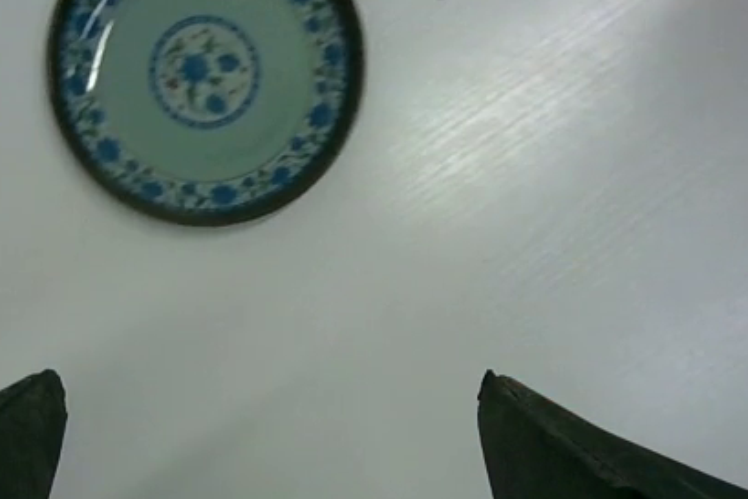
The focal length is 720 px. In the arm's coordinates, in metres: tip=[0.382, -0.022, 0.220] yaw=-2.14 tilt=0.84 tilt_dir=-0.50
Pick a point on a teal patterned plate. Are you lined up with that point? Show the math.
Teal patterned plate: pixel (205, 63)
Where the gripper would land if it went straight down: (319, 326)
Error right in the image ≈ -0.054 m
Error up in the image ≈ 0.128 m
Image right, in the arm's axes = (cos(yaw), sin(yaw)) = (cos(-2.14), sin(-2.14)) = (-0.539, -0.842)
Image up, in the arm's axes = (-sin(yaw), cos(yaw)) = (0.842, -0.539)
Move = error right × image right + error up × image up = -0.054 × (-0.539, -0.842) + 0.128 × (0.842, -0.539) = (0.137, -0.024) m
Target = tip + move = (0.382, -0.022) + (0.137, -0.024) = (0.519, -0.046) m
Length of the move = √(0.137² + (-0.024)²) = 0.139 m
Lined up (within 0.02 m)? 0.139 ≥ 0.02, so no
